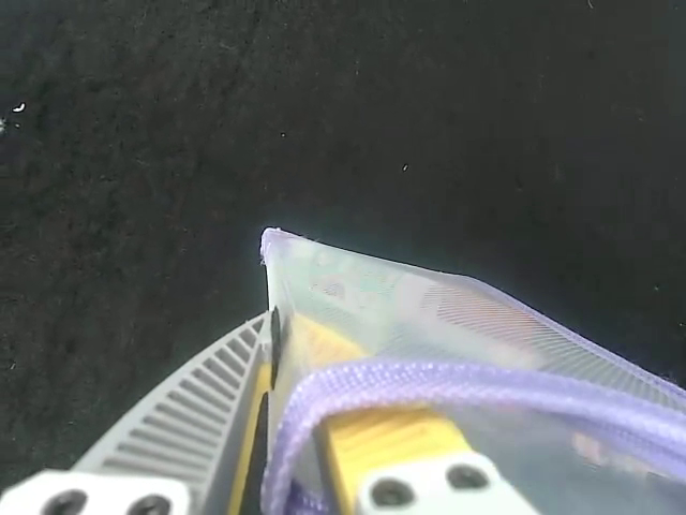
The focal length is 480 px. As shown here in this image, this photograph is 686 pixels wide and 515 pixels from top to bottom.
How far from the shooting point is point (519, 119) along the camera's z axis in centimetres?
31.1

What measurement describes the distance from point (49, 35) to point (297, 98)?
150 mm

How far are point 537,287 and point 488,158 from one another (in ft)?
0.280

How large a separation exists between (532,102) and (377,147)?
10.7cm

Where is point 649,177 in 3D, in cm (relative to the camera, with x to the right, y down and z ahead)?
(19.9, -5.1, 31.6)

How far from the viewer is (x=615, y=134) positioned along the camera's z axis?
0.317m

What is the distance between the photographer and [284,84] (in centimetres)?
29.8

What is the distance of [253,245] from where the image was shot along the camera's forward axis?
28.2 centimetres

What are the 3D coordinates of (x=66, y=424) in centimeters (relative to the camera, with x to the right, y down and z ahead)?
(-14.6, 8.9, 25.8)

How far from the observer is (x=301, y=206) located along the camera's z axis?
288mm

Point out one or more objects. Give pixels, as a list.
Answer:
- purple zip band [483,383]

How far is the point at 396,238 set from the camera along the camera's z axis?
0.958 feet

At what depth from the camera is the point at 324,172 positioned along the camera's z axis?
29.3 cm

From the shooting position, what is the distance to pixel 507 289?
0.294 m

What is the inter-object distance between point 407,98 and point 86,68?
0.193 m
